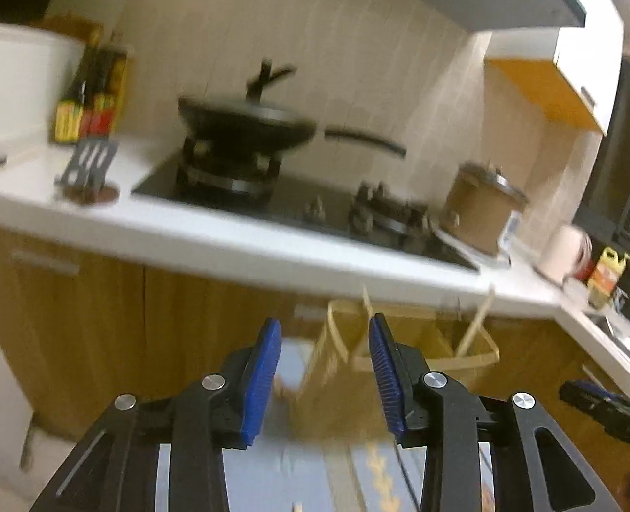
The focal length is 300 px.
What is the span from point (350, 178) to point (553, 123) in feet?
3.637

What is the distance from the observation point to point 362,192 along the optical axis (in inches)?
29.01

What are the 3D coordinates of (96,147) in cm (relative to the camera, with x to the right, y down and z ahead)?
(-30.7, -14.9, 31.9)

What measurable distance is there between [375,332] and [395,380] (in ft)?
0.095

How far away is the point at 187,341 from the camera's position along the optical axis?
444mm

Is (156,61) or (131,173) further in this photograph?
(156,61)

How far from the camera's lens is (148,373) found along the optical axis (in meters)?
0.461

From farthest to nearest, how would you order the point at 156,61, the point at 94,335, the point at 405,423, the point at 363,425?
the point at 156,61 > the point at 94,335 > the point at 363,425 > the point at 405,423

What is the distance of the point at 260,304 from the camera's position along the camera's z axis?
0.431 metres

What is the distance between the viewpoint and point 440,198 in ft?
3.664

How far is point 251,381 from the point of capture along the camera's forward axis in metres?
0.081

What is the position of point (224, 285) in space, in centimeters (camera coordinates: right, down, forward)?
(-12.5, 4.0, 40.2)

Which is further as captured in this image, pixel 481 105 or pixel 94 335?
pixel 481 105

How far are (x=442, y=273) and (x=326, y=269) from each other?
0.264 m

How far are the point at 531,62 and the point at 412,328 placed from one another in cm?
102.6

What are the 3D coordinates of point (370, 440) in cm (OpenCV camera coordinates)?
(6.0, 20.7, 28.9)

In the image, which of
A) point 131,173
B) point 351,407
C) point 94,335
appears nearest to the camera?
point 351,407

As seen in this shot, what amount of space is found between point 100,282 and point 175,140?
601 mm

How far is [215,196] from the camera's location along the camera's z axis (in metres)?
0.490

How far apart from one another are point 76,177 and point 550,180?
1.614 metres

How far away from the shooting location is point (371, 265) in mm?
462

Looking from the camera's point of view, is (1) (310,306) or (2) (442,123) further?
(2) (442,123)

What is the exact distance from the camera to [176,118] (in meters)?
0.769
